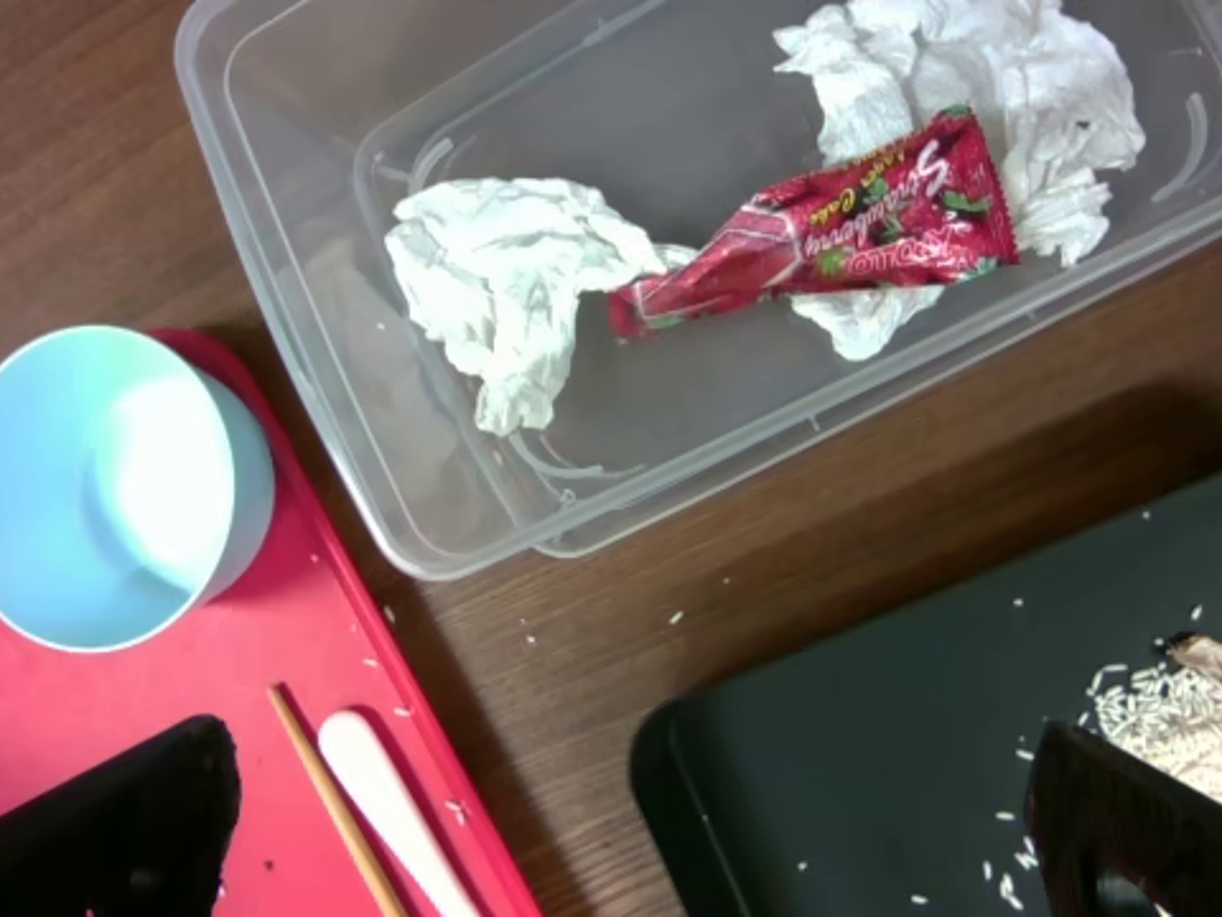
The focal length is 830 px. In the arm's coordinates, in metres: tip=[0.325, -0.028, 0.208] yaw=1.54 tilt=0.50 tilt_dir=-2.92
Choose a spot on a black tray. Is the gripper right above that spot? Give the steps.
Black tray: pixel (828, 775)
Spot straight below the gripper: (712, 581)
Gap right in the picture ~ 0.043 m
Gap up in the picture ~ -0.069 m
Picture right, in the arm's axes = (cos(yaw), sin(yaw)) = (cos(1.54), sin(1.54)) = (0.031, 1.000)
Picture up, in the arm's axes = (-sin(yaw), cos(yaw)) = (-1.000, 0.031)
Move = gap right * picture right + gap up * picture up = 0.043 * (0.031, 1.000) + (-0.069) * (-1.000, 0.031) = (0.070, 0.041) m
New position = tip + move = (0.325, -0.028) + (0.070, 0.041) = (0.395, 0.013) m
Length of the move = sqrt(0.070**2 + 0.041**2) = 0.081 m
Lined up (within 0.02 m)? 0.081 >= 0.02, so no
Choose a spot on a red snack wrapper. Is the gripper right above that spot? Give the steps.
Red snack wrapper: pixel (889, 220)
Spot straight below the gripper: (712, 581)
Gap right in the picture ~ 0.060 m
Gap up in the picture ~ 0.122 m
Picture right, in the arm's axes = (cos(yaw), sin(yaw)) = (cos(1.54), sin(1.54)) = (0.031, 1.000)
Picture up, in the arm's axes = (-sin(yaw), cos(yaw)) = (-1.000, 0.031)
Move = gap right * picture right + gap up * picture up = 0.060 * (0.031, 1.000) + 0.122 * (-1.000, 0.031) = (-0.120, 0.064) m
New position = tip + move = (0.325, -0.028) + (-0.120, 0.064) = (0.205, 0.036) m
Length of the move = sqrt((-0.120)**2 + 0.064**2) = 0.136 m
Lined up (within 0.02 m)? 0.136 >= 0.02, so no
